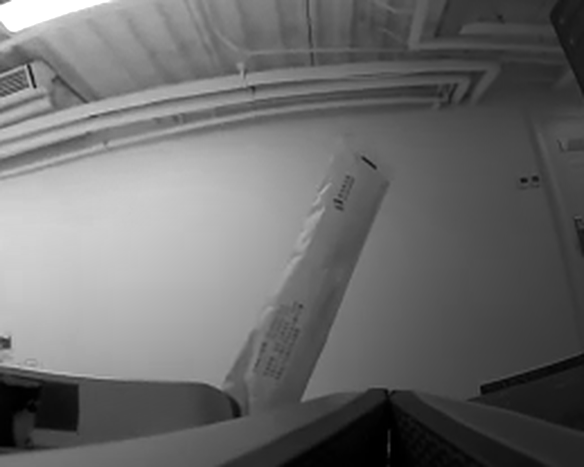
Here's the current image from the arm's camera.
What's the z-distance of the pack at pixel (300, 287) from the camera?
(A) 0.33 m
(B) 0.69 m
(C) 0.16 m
C
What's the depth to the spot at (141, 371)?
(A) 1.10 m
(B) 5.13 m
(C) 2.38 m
C
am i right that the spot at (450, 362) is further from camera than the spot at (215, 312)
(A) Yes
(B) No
B
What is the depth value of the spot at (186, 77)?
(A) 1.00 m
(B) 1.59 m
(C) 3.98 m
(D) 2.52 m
D
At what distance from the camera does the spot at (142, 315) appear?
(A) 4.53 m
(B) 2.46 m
B
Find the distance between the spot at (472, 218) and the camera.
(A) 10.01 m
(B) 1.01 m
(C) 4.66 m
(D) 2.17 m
D
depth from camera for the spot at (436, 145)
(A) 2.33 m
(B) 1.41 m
A
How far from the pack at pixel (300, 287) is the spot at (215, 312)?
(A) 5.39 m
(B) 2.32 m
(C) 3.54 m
B
